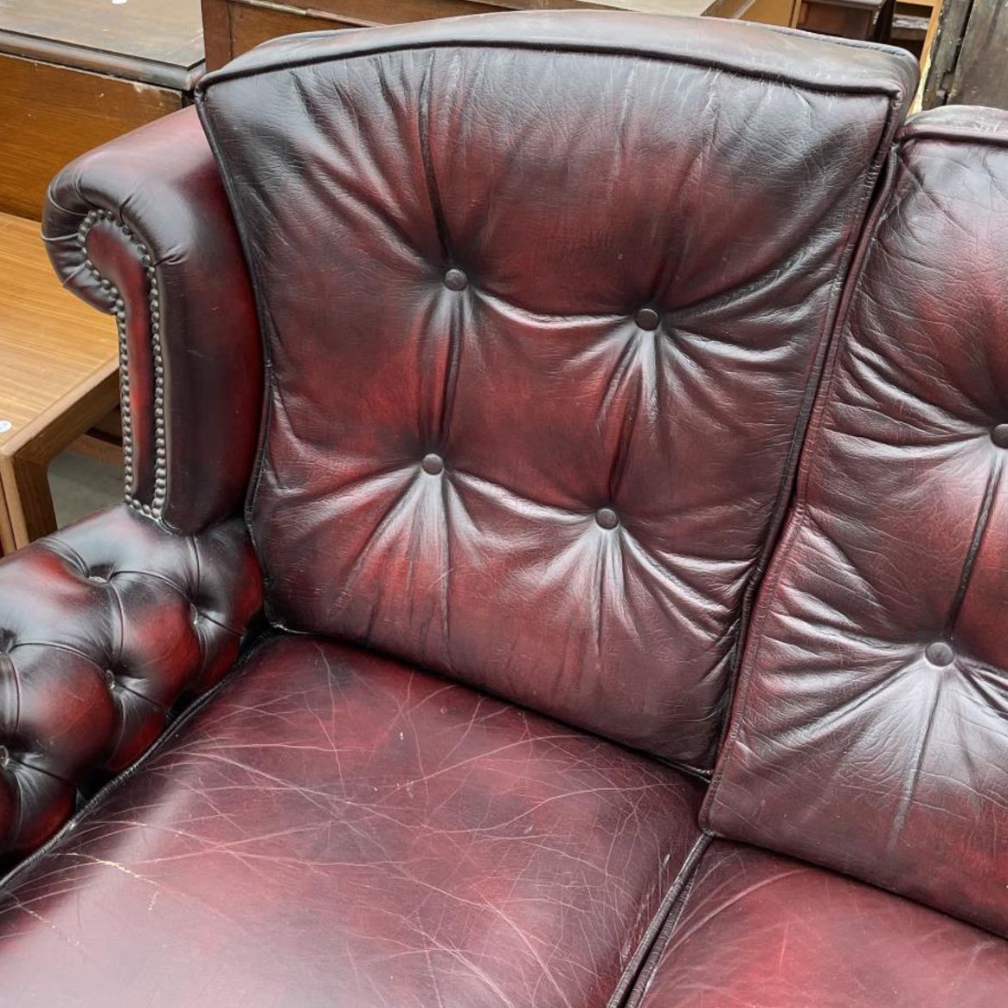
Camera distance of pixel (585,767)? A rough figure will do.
Approximately 1.4 m
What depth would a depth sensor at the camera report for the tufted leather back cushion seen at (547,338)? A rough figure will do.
Approximately 1.3 m
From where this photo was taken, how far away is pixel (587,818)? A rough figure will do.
Approximately 1.3 m
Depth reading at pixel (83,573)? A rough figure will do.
Approximately 1.4 m
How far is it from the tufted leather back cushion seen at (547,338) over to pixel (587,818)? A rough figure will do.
Approximately 0.4 m
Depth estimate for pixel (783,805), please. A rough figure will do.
Approximately 1.3 m
